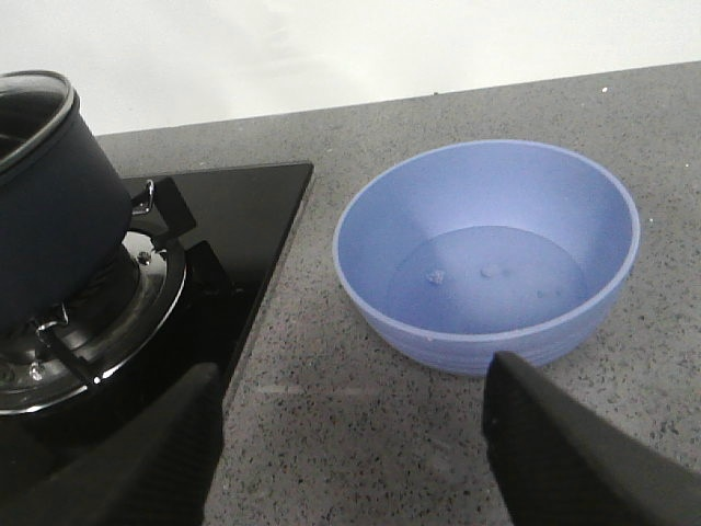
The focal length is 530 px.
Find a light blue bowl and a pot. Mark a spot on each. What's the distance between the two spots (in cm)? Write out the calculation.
Light blue bowl: at (485, 247), depth: about 33.2 cm
Pot: at (64, 197), depth: about 30.2 cm
Offset across the image: about 24.5 cm
Depth offset = 33.2 - 30.2 = 3.0 cm
Straight-line distance = sqrt(offset across the image^2 + depth offset^2) = sqrt(24.5^2 + 3.0^2) = 24.7 cm
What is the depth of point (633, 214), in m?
0.246
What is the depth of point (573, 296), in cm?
29.2
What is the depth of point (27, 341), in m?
0.338
